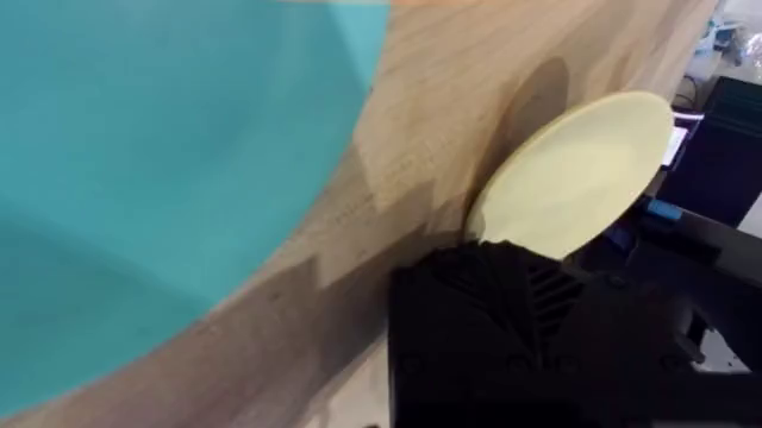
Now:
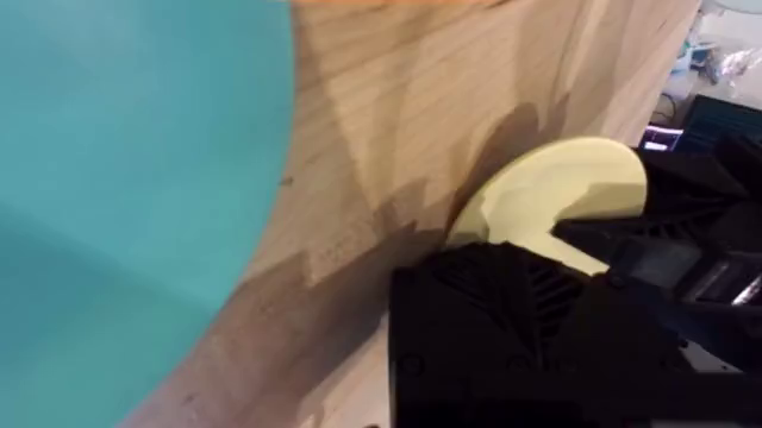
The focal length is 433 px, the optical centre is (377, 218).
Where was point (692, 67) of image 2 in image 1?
[715, 47]
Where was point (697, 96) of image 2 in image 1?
[720, 78]
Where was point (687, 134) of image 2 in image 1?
[709, 118]
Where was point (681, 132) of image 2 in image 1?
[702, 116]
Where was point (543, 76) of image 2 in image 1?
[582, 28]
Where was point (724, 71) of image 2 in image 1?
[749, 52]
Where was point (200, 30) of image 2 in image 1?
out of view
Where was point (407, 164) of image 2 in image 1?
[461, 98]
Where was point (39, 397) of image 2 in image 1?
[177, 249]
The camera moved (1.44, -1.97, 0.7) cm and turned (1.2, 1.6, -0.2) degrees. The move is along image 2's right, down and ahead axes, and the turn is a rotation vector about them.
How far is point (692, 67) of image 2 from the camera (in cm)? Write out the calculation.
Same point in image 1: (715, 47)
Lens distortion: small
Corrected for the turn = (715, 47) rotated by (-1.2, -1.6, 0.2) degrees = (694, 62)
Shift in y = 62 − 67 = -5 px, too small to triangulate
Estimated depth ≈ 186.0 cm
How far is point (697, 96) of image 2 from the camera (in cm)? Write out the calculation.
Same point in image 1: (720, 78)
Lens distortion: small
Corrected for the turn = (720, 78) rotated by (-1.2, -1.6, 0.2) degrees = (699, 92)
Shift in y = 92 − 96 = -4 px, too small to triangulate
Estimated depth ≈ 187.9 cm
